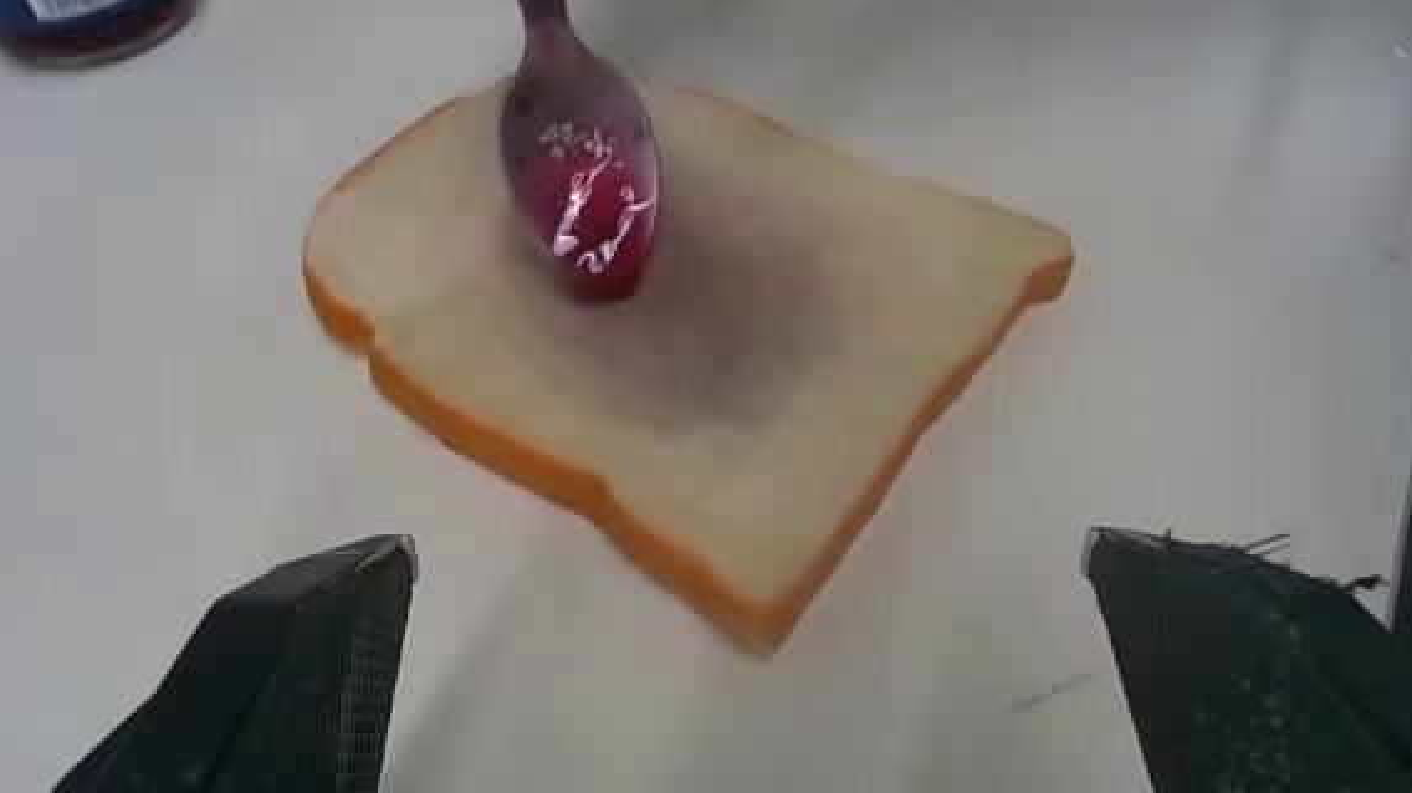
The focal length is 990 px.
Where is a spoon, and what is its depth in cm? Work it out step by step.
Position in the image: (577, 140)
Endpoints: (502, 99), (622, 75)
Span in the image = sqrt((622 - 502)**2 + (99 - 75)**2) = 122 px
Actual span ~ 2.2 cm
Depth = focal length * actual span / span in the image = 990 * 2.2 / 122 = 17.9 cm
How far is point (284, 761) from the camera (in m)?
0.07
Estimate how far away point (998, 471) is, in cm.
17.3
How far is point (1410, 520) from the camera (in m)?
0.16
